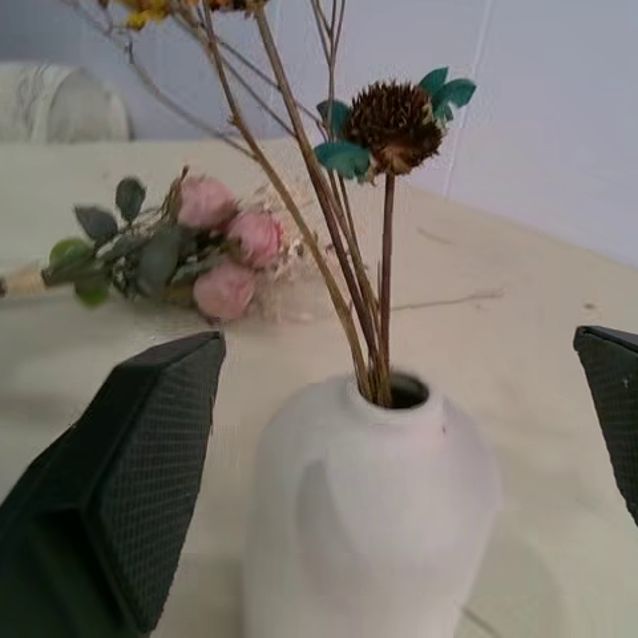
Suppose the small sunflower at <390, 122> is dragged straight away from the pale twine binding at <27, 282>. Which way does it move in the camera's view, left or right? Right.
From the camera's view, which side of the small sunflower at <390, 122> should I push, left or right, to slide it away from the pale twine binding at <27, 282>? Left.
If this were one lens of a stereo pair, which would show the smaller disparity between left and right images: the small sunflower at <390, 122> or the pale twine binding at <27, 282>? The pale twine binding.
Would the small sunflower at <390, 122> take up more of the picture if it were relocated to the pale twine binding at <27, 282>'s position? No.
